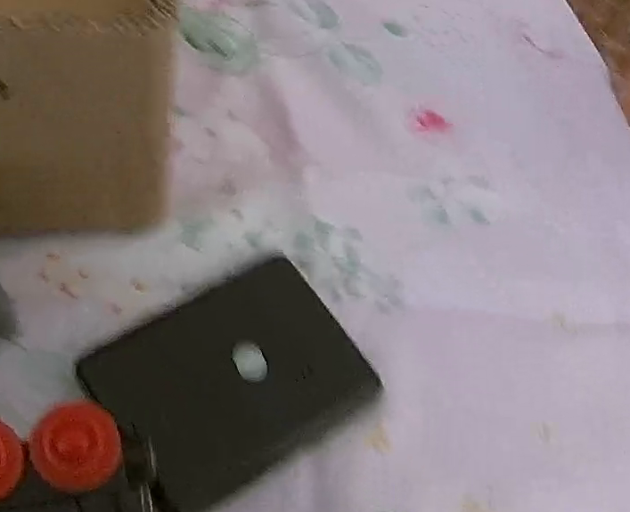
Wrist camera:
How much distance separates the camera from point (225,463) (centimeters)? I'd estimate 15.1 cm.
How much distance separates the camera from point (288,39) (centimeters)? I'd estimate 25.4 cm.
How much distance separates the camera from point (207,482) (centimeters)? I'd estimate 14.8 cm.
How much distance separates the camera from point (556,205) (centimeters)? I'd estimate 24.0 cm.
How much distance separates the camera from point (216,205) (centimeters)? I'd estimate 19.9 cm.
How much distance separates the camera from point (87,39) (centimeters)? I'd estimate 12.5 cm.
